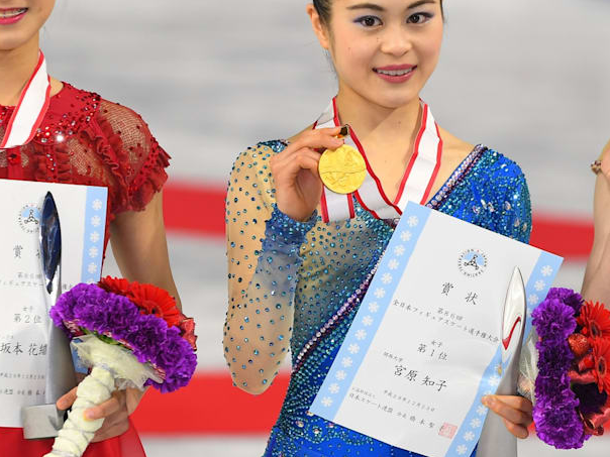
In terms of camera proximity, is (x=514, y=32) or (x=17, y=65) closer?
(x=17, y=65)

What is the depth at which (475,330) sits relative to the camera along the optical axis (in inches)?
149

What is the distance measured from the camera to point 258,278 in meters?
3.95

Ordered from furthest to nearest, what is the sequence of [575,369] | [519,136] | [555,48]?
[555,48]
[519,136]
[575,369]

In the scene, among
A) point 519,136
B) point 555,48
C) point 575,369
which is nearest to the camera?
point 575,369

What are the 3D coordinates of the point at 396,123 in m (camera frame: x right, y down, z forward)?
(0.12, -0.13, 4.09)

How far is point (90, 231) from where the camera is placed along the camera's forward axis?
12.7 feet

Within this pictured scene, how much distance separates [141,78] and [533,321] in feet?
48.7

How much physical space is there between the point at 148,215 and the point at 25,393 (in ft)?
1.27

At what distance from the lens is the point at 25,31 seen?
395cm

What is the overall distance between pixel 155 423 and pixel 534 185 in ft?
17.1

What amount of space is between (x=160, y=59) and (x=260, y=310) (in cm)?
1594

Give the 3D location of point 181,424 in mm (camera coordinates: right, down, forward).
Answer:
(-308, 488, 7954)

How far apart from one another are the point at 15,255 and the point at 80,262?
0.08 metres

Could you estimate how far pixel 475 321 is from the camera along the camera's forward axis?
3793 mm

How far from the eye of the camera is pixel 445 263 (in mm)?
3803

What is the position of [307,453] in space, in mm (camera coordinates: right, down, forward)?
(3, 287, 4068)

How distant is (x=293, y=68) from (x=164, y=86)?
71.9 inches

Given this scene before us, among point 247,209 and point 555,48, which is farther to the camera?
point 555,48

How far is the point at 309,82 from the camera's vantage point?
18.4 meters

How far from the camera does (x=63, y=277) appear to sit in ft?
12.6

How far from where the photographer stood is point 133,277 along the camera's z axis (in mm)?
4203
